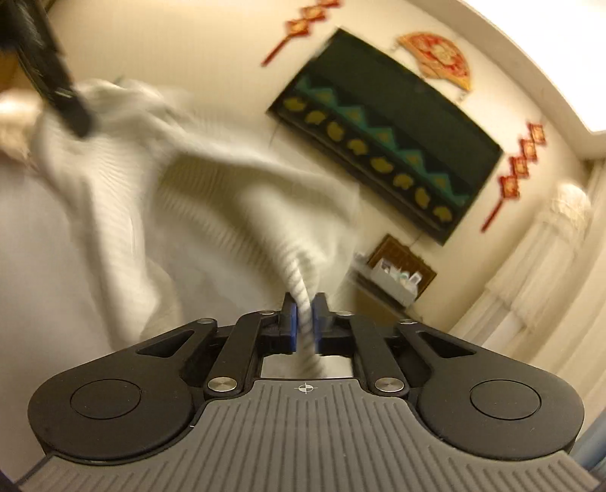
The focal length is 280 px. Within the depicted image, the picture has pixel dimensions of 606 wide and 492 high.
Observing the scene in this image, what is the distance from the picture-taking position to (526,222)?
1580mm

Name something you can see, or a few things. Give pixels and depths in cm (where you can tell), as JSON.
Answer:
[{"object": "garment", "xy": [189, 189]}, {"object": "dark wall hanging", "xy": [386, 136], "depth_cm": 160.0}]

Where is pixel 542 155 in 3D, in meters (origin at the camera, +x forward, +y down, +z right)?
(1.486, -0.624, 1.693)

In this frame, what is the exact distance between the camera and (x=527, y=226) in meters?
1.582

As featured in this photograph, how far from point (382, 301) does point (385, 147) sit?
0.900 meters

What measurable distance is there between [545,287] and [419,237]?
35.30 inches

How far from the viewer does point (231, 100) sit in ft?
5.790

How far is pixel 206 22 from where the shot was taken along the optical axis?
5.569 feet

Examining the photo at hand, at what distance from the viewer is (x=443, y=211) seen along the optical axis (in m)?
1.610

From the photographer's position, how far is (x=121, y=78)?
180.0 cm

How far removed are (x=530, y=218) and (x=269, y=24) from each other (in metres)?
2.377

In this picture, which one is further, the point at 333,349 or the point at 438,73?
the point at 438,73

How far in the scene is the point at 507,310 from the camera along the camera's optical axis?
1322 mm

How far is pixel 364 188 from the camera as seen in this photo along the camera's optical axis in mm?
1736

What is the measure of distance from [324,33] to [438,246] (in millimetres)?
1661

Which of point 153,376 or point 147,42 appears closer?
point 153,376

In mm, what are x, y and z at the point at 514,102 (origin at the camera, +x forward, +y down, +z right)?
(1466, -994, 1474)
